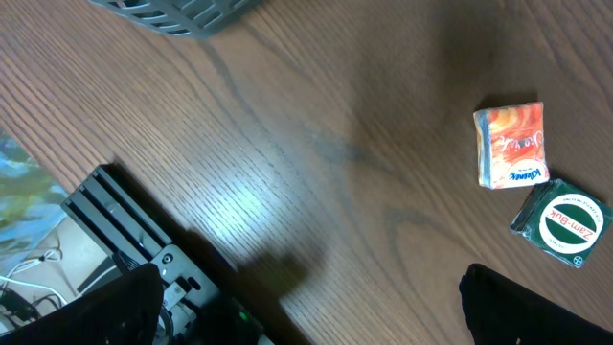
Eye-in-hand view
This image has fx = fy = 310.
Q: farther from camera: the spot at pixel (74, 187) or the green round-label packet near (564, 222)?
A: spot at pixel (74, 187)
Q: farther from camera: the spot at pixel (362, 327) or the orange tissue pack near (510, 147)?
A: spot at pixel (362, 327)
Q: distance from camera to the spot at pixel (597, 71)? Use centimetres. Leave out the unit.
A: 30
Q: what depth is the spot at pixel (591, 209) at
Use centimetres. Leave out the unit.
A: 28
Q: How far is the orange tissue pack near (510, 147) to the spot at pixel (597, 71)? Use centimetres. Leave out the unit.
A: 13
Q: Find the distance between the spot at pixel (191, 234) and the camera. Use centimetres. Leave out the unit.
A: 32
